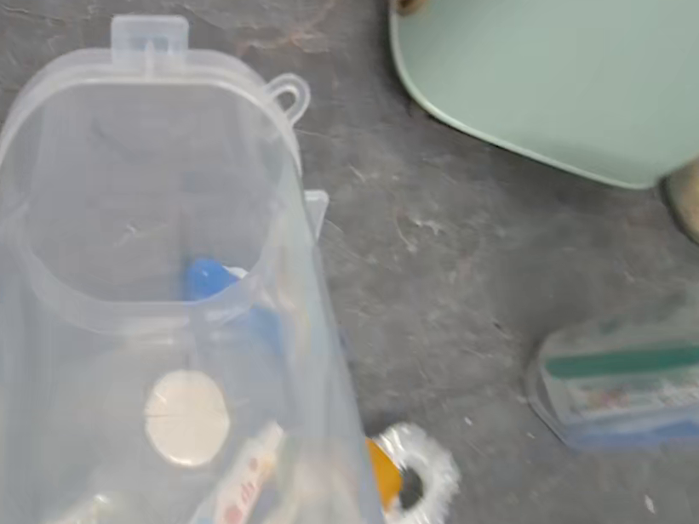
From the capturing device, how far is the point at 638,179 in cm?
49.7

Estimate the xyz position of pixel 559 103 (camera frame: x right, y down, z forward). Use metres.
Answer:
(0.116, -0.085, 0.421)

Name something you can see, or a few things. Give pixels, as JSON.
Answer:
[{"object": "clear container", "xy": [145, 457]}]

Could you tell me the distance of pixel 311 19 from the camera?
1.392 feet

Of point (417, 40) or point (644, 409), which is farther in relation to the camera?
point (417, 40)

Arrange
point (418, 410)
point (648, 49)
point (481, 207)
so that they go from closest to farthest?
point (418, 410) < point (648, 49) < point (481, 207)

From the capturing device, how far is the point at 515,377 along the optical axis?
41.1cm

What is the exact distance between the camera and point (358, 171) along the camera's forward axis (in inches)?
15.72

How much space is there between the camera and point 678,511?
0.447 metres

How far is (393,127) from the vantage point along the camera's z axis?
430 millimetres

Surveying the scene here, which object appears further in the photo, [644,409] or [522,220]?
[522,220]

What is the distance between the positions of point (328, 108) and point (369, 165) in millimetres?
44

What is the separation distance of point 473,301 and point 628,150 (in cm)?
14.1

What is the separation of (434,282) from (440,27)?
0.142 m

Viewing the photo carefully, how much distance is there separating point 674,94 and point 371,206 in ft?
0.571

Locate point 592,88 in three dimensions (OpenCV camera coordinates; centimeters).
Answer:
(13.0, -8.9, 41.2)

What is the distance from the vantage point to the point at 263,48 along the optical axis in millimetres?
392

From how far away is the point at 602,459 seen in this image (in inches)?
16.80
